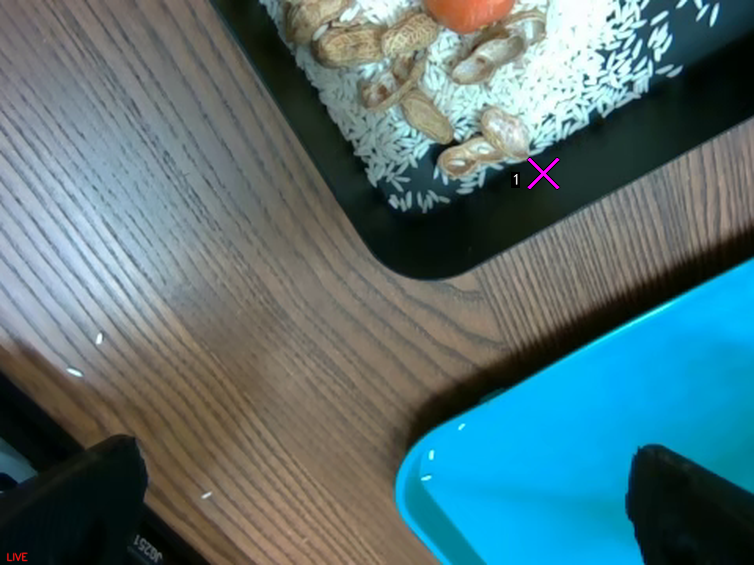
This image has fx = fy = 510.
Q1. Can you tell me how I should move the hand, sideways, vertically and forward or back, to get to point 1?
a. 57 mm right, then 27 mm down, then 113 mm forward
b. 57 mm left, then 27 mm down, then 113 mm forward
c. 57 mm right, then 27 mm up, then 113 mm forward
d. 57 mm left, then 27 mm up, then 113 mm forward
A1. c. 57 mm right, then 27 mm up, then 113 mm forward

